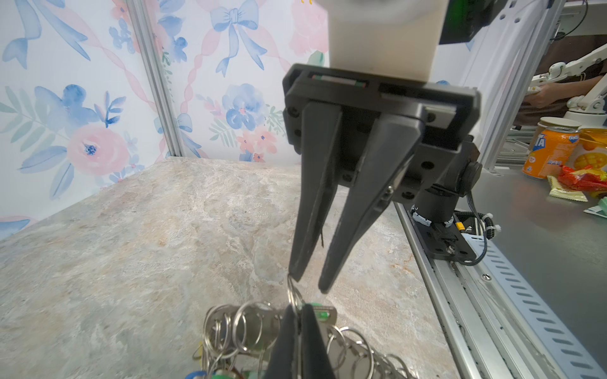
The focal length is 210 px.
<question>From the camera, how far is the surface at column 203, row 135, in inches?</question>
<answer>30 inches</answer>
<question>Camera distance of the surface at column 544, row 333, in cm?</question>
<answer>24 centimeters</answer>
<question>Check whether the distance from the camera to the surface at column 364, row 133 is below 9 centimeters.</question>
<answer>no</answer>
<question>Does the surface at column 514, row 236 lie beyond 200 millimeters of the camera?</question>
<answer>yes</answer>
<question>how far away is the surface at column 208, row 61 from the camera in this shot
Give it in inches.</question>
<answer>26 inches</answer>
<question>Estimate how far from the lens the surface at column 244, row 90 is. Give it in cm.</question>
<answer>67 centimeters</answer>
